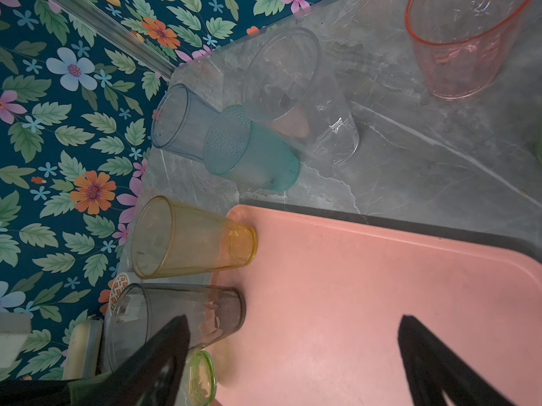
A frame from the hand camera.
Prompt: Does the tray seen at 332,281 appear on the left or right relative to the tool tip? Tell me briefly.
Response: Right for the tray seen at 332,281.

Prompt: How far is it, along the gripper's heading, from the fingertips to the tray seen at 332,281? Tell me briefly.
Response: 0.137 meters from the fingertips.

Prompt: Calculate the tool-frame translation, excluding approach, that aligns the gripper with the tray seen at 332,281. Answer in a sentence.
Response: Move the gripper 0.051 meters to the right and 0.117 meters down.

